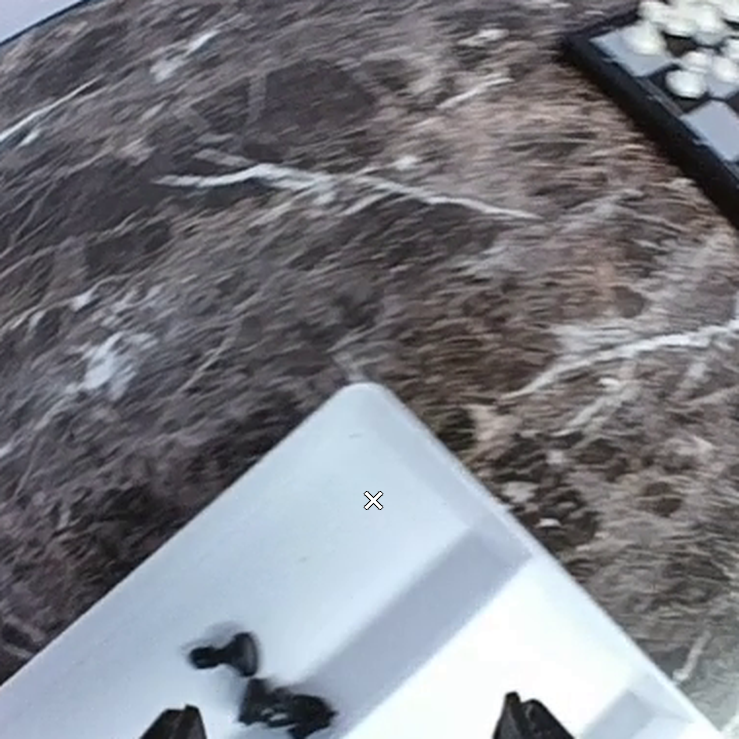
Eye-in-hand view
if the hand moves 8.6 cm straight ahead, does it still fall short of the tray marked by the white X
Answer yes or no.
Yes
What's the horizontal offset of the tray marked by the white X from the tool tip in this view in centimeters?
1.0 cm right
